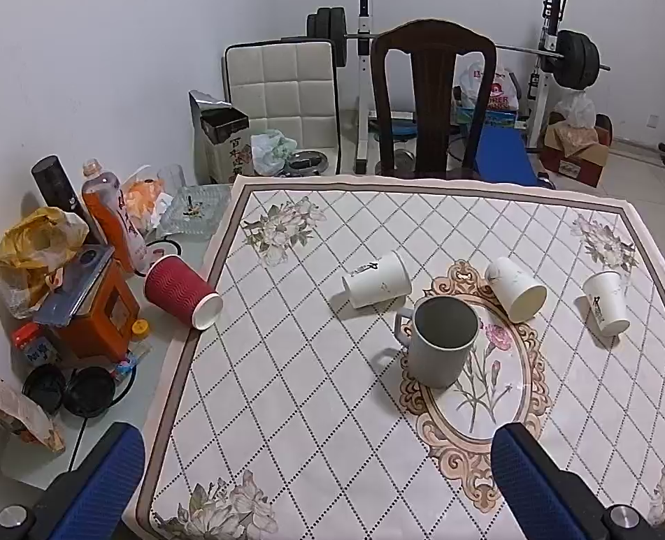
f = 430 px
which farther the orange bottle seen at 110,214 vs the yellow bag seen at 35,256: The orange bottle.
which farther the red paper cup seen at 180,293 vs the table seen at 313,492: The red paper cup.
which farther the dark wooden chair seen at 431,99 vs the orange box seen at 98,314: The dark wooden chair.
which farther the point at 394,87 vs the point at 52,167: The point at 394,87.
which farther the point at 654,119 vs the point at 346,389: The point at 654,119.
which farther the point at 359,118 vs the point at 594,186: The point at 359,118.
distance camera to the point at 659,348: 559 millimetres.
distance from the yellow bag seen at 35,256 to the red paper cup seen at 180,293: 242 millimetres.
